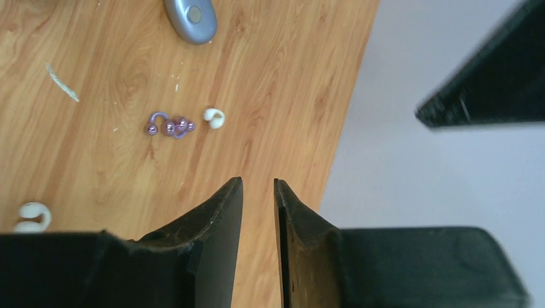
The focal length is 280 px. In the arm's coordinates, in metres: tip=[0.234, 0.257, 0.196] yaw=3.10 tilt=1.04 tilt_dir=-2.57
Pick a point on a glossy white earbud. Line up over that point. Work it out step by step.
Glossy white earbud: pixel (33, 208)
Going straight down, the gripper lands at: (101, 132)
Offset right in the image: about -0.064 m
Offset up in the image: about -0.048 m
Image right, in the arm's axes = (cos(yaw), sin(yaw)) = (cos(3.10), sin(3.10)) = (-0.999, 0.042)
Image up, in the arm's axes = (-sin(yaw), cos(yaw)) = (-0.042, -0.999)
Move = offset right * image right + offset up * image up = -0.064 * (-0.999, 0.042) + (-0.048) * (-0.042, -0.999) = (0.066, 0.045) m
New position = tip + move = (0.234, 0.257) + (0.066, 0.045) = (0.300, 0.302) m
Length of the move = sqrt(0.066^2 + 0.045^2) = 0.080 m
Already lined up (within 0.02 m)? 0.080 >= 0.02, so no
